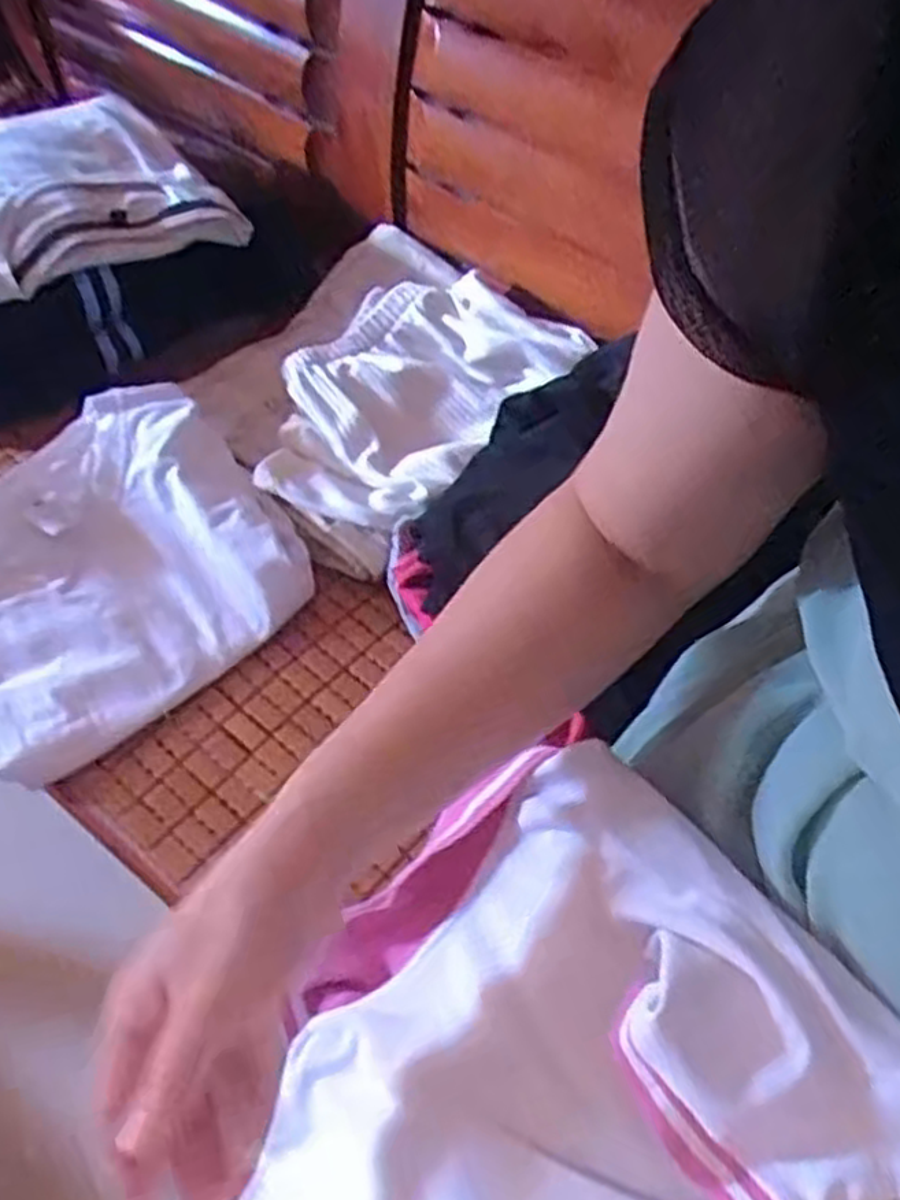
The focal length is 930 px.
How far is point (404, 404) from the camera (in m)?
0.674
